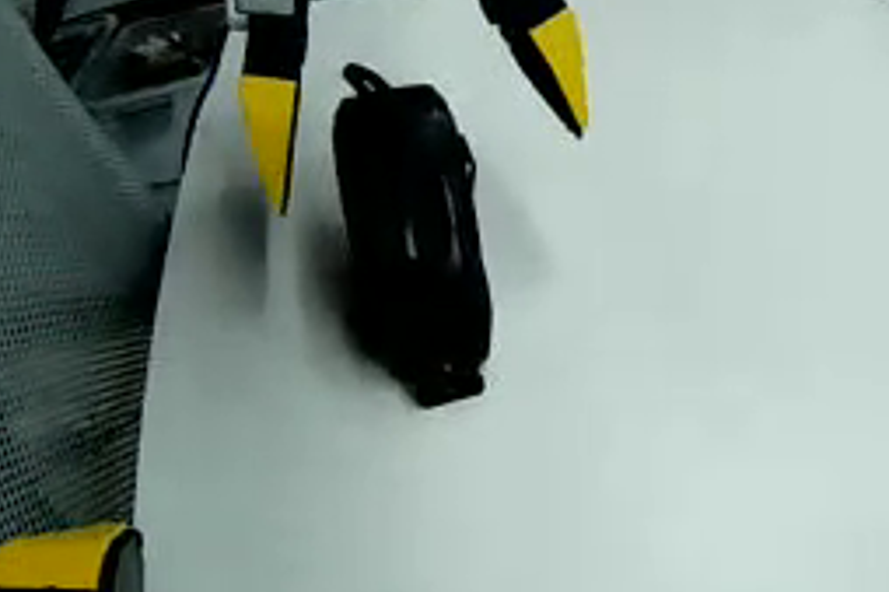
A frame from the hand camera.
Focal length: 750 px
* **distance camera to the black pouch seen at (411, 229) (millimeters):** 236
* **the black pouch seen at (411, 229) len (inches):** 4.3
